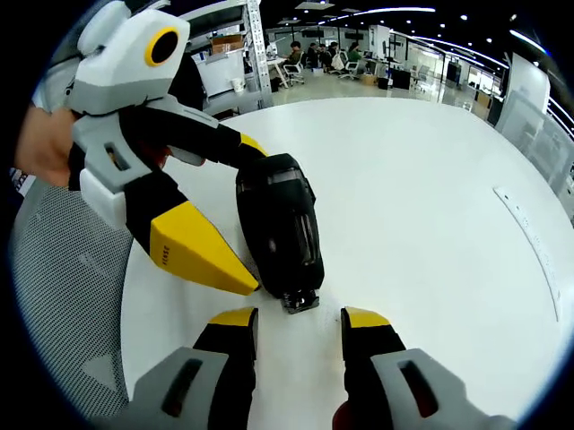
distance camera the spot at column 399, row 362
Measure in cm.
4.7 cm
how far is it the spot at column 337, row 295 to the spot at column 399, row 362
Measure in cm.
9.6 cm
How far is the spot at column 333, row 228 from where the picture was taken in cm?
18.3 cm
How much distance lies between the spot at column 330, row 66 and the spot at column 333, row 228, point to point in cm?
576.7 cm
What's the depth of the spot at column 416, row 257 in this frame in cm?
15.1 cm
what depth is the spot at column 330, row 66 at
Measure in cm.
395.5 cm
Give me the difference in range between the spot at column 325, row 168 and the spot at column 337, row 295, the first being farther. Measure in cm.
10.1 cm
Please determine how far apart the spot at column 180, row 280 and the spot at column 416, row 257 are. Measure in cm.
23.3 cm
